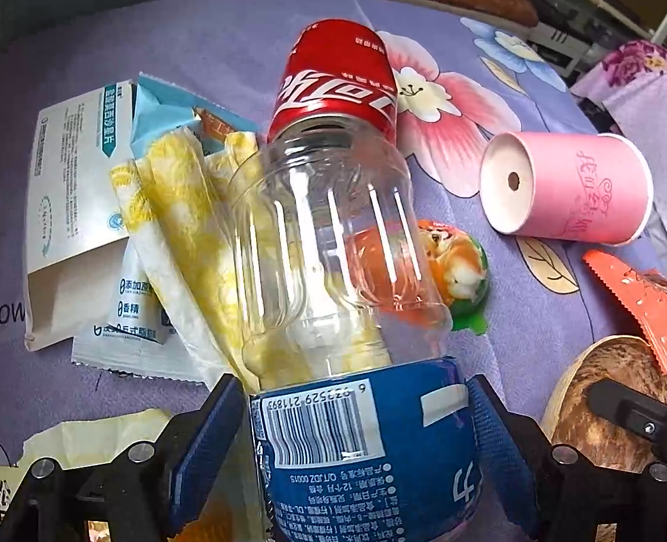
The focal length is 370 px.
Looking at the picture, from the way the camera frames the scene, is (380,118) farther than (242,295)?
Yes

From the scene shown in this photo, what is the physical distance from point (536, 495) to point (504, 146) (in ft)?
0.536

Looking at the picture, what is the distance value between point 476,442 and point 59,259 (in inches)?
6.60

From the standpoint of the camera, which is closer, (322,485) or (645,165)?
(322,485)

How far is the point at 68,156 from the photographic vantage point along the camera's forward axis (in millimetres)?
138

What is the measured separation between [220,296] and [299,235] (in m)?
0.037

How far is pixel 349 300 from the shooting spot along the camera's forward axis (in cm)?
9.2

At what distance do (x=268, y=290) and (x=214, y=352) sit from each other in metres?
0.031

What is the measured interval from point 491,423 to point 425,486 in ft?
0.089

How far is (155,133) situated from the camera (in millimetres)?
130

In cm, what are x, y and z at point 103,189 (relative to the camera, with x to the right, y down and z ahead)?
(-10.2, -3.7, 13.7)

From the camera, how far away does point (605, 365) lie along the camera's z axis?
5.66 inches

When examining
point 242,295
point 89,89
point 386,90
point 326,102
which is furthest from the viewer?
point 89,89

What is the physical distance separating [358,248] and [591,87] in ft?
2.616

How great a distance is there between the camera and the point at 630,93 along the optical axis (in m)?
0.441

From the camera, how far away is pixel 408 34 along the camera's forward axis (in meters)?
0.269

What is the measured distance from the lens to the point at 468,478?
79mm

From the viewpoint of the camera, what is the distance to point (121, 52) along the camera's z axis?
0.694 feet

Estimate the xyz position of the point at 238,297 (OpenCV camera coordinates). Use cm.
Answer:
(-3.0, 0.8, 11.2)

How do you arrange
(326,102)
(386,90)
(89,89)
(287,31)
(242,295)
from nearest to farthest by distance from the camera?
(242,295), (326,102), (386,90), (89,89), (287,31)

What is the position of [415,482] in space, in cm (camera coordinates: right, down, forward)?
(1.9, 4.9, 7.2)

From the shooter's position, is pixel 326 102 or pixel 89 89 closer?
pixel 326 102

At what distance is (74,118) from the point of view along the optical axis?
0.480ft
